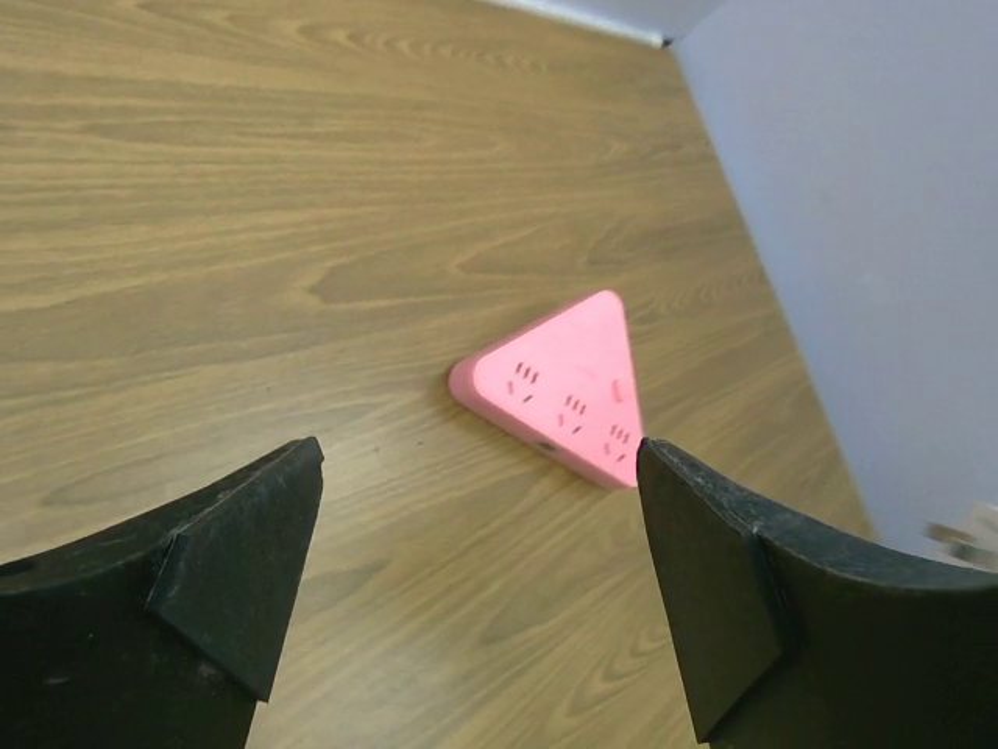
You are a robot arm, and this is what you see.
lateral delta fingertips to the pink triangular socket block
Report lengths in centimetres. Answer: 3.9 centimetres right.
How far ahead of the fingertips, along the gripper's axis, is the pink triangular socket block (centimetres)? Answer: 15.7 centimetres.
